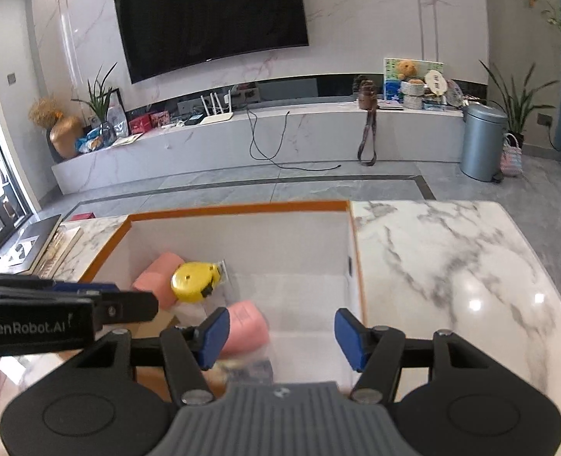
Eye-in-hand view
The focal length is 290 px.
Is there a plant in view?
Yes, there are green plants in the background.
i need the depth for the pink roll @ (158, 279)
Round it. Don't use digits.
Thirty-four centimetres
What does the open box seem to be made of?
It seems to be made of cardboard.
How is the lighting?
Bright and fairly even
